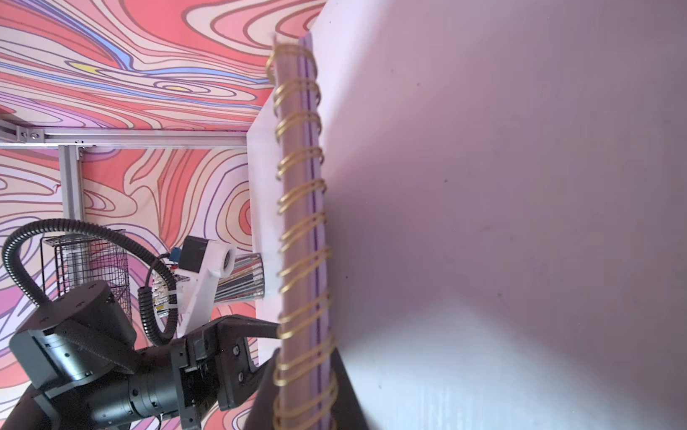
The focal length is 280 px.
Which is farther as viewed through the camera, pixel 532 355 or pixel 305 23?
pixel 305 23

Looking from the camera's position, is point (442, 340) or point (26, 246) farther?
point (26, 246)

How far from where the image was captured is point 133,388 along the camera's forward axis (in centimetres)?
24.0

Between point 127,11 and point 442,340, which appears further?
point 127,11

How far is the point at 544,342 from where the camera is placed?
0.087m

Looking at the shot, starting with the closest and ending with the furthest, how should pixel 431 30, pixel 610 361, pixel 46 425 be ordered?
pixel 610 361 < pixel 431 30 < pixel 46 425

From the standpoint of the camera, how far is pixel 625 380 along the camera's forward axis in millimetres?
73

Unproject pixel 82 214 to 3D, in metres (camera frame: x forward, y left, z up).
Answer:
(0.539, 0.564, 0.000)

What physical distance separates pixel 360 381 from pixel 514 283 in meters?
0.136

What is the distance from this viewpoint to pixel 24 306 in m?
0.515

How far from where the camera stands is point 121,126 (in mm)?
544

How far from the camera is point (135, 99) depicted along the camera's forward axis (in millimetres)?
415

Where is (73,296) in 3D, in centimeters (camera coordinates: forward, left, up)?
(23.2, 24.9, -7.1)

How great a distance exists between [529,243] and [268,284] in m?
0.466

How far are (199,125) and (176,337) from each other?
0.474 metres

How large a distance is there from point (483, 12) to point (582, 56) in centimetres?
3.4

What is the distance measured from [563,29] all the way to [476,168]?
39mm

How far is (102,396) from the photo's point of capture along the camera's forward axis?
9.46 inches

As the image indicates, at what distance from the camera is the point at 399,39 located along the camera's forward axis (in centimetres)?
13.0

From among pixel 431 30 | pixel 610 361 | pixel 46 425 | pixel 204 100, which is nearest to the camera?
pixel 610 361

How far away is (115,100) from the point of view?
41.4 centimetres

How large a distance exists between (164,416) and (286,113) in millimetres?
309

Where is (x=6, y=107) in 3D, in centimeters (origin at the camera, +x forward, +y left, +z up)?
(39.3, 56.4, 16.7)
